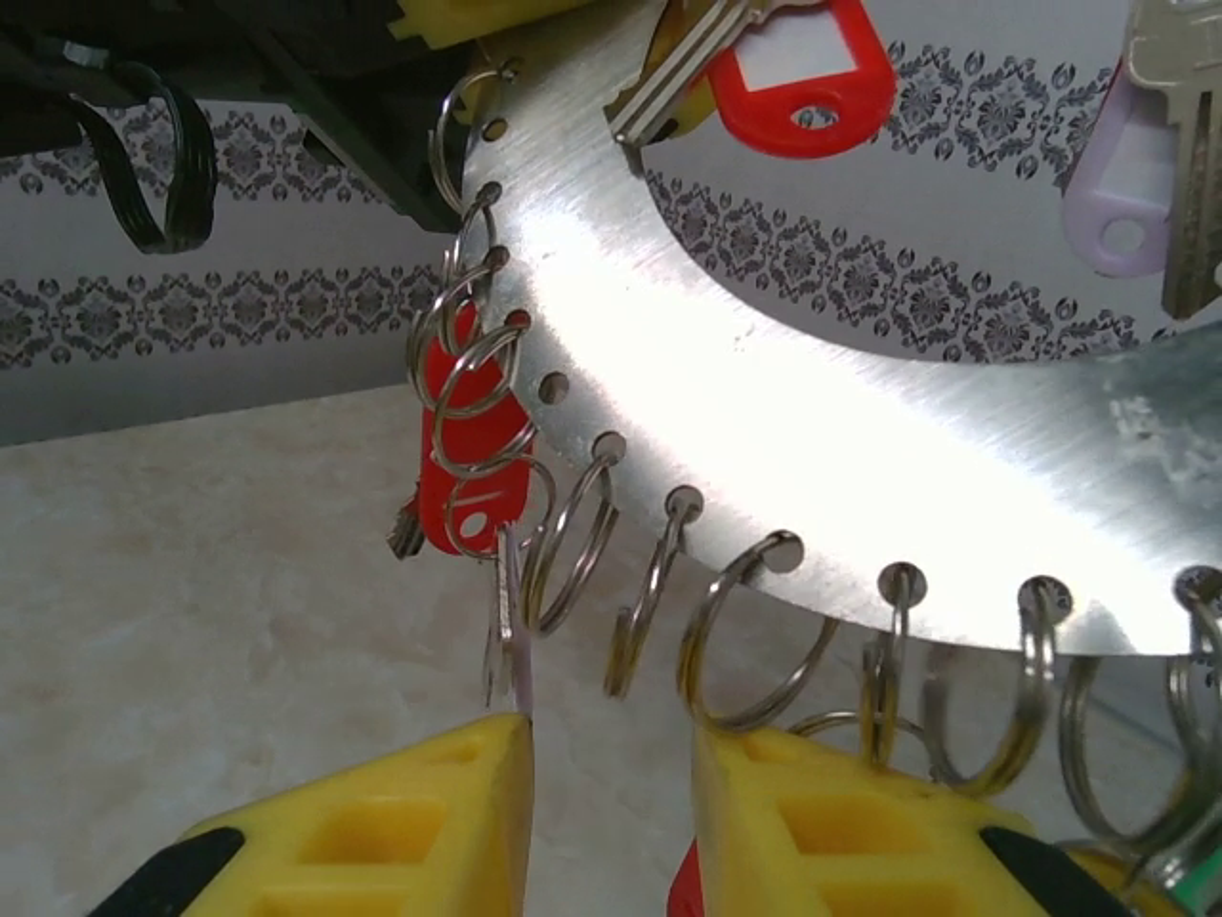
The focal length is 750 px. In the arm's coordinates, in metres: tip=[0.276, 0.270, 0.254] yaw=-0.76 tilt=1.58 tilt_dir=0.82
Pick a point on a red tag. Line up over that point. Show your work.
Red tag: pixel (760, 115)
Spot straight below the gripper: (616, 750)
Gap right in the image ~ 0.006 m
Gap up in the image ~ 0.036 m
Image right, in the arm's axes = (cos(yaw), sin(yaw)) = (cos(-0.76), sin(-0.76)) = (0.725, -0.689)
Image up, in the arm's axes = (-sin(yaw), cos(yaw)) = (0.689, 0.725)
Move = gap right * image right + gap up * image up = 0.006 * (0.725, -0.689) + 0.036 * (0.689, 0.725) = (0.029, 0.022) m
Target = tip + move = (0.276, 0.270) + (0.029, 0.022) = (0.305, 0.292) m
Length of the move = sqrt(0.029**2 + 0.022**2) = 0.036 m
Lined up before moving (within 0.02 m)? 0.036 >= 0.02, so no
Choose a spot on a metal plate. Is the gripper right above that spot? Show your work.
Metal plate: pixel (1075, 469)
Spot straight below the gripper: (616, 750)
Gap right in the image ~ 0.032 m
Gap up in the image ~ -0.010 m (as if seen from straight overhead; perspective puts the point's pixel above the landing spot)
Image right, in the arm's axes = (cos(yaw), sin(yaw)) = (cos(-0.76), sin(-0.76)) = (0.725, -0.689)
Image up, in the arm's axes = (-sin(yaw), cos(yaw)) = (0.689, 0.725)
Move = gap right * image right + gap up * image up = 0.032 * (0.725, -0.689) + (-0.010) * (0.689, 0.725) = (0.016, -0.029) m
Target = tip + move = (0.276, 0.270) + (0.016, -0.029) = (0.292, 0.241) m
Length of the move = sqrt(0.016**2 + (-0.029)**2) = 0.033 m
Lined up (within 0.02 m)? 0.033 >= 0.02, so no
